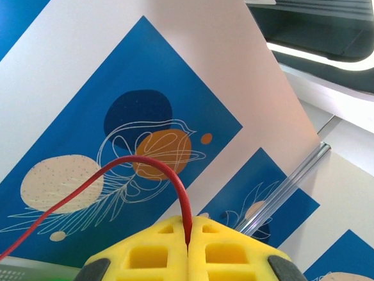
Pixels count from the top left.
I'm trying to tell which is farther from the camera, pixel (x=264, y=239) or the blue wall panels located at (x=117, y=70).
pixel (x=264, y=239)

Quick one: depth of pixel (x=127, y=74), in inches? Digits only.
20.0

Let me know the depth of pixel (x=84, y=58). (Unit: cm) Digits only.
45.7

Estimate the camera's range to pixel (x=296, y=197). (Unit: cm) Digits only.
95.6

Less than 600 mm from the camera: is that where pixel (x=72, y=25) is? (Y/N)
Y

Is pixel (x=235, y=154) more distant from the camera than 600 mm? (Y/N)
Y

